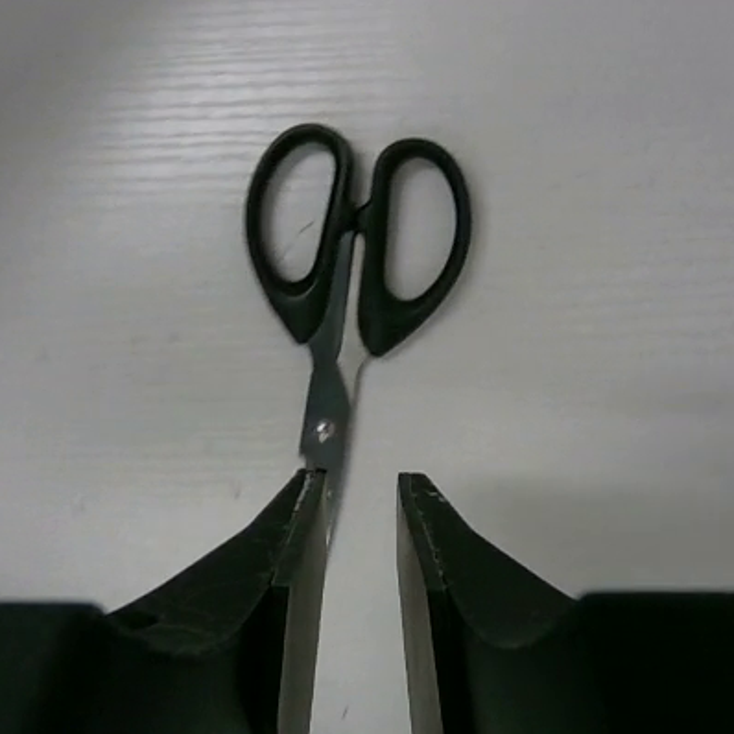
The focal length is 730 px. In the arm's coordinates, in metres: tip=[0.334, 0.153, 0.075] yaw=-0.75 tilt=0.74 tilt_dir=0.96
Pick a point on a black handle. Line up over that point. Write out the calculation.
Black handle: at (388, 319)
Going straight down, the gripper lands at: (392, 425)
Gap right in the image ≈ -0.001 m
Gap up in the image ≈ 0.032 m
Image right, in the arm's axes = (cos(yaw), sin(yaw)) = (cos(-0.75), sin(-0.75)) = (0.732, -0.682)
Image up, in the arm's axes = (-sin(yaw), cos(yaw)) = (0.682, 0.732)
Move = gap right * image right + gap up * image up = -0.001 * (0.732, -0.682) + 0.032 * (0.682, 0.732) = (0.021, 0.024) m
New position = tip + move = (0.334, 0.153) + (0.021, 0.024) = (0.355, 0.177) m
Distance to move = sqrt(0.021^2 + 0.024^2) = 0.032 m
Lined up already (within 0.02 m)? 0.032 >= 0.02, so no
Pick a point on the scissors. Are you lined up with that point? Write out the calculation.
Scissors: at (310, 305)
Going straight down, the gripper lands at: (392, 425)
Gap right in the image ≈ -0.024 m
Gap up in the image ≈ 0.036 m
Image right, in the arm's axes = (cos(yaw), sin(yaw)) = (cos(-0.75), sin(-0.75)) = (0.732, -0.682)
Image up, in the arm's axes = (-sin(yaw), cos(yaw)) = (0.682, 0.732)
Move = gap right * image right + gap up * image up = -0.024 * (0.732, -0.682) + 0.036 * (0.682, 0.732) = (0.007, 0.043) m
New position = tip + move = (0.334, 0.153) + (0.007, 0.043) = (0.341, 0.196) m
Distance to move = sqrt(0.007^2 + 0.043^2) = 0.044 m
Lined up (within 0.02 m)? 0.044 >= 0.02, so no
